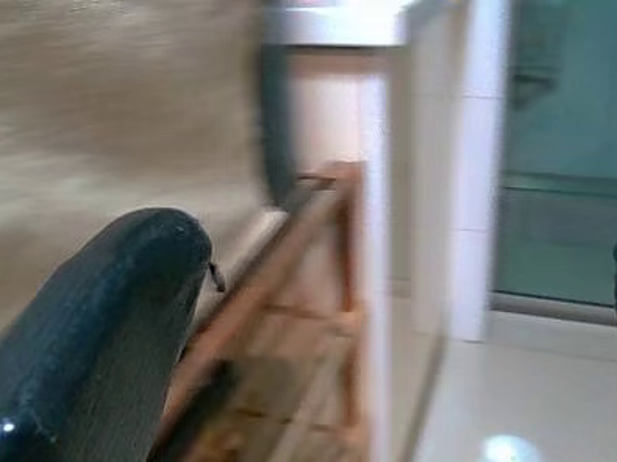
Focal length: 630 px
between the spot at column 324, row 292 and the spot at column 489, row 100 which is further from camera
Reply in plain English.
The spot at column 489, row 100 is further.
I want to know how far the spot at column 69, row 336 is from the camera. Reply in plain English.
It's about 6.7 cm away.
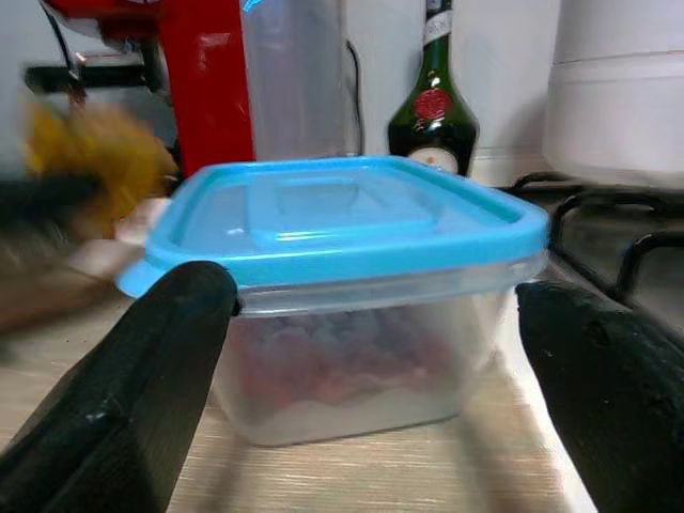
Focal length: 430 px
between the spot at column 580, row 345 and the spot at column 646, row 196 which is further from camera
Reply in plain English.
The spot at column 646, row 196 is further.
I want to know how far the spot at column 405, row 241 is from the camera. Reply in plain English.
It's about 11.8 cm away.
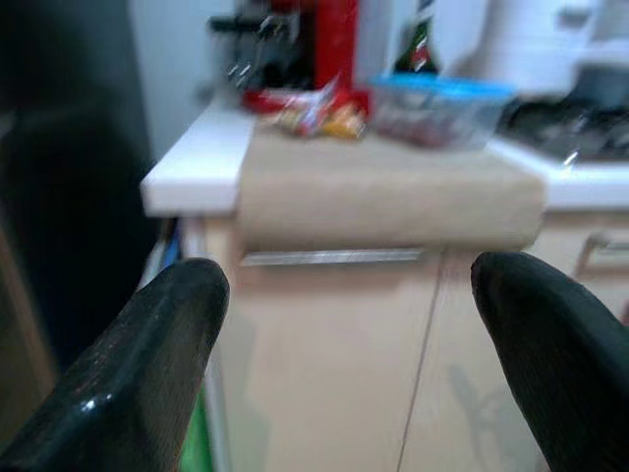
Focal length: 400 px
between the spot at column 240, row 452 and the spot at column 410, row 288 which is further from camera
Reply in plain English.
The spot at column 240, row 452 is further.
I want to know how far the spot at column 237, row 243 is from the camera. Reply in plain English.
It's about 41.5 cm away.
